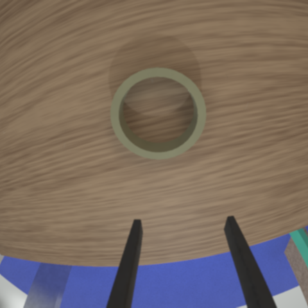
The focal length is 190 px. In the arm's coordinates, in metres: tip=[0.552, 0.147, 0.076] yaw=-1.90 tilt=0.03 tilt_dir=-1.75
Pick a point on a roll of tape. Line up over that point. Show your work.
Roll of tape: at (156, 147)
Where the gripper would land: (174, 149)
Error right in the image ≈ -0.020 m
Error up in the image ≈ 0.009 m
Image right, in the arm's axes = (cos(yaw), sin(yaw)) = (cos(-1.90), sin(-1.90)) = (-0.323, -0.946)
Image up, in the arm's axes = (-sin(yaw), cos(yaw)) = (0.946, -0.323)
Move = error right × image right + error up × image up = -0.020 × (-0.323, -0.946) + 0.009 × (0.946, -0.323) = (0.015, 0.016) m
Goal = tip + move = (0.552, 0.147) + (0.015, 0.016) = (0.567, 0.163) m
Length of the move = √(0.015² + 0.016²) = 0.022 m
Lined up already (within 0.02 m)? 0.022 ≥ 0.02, so no
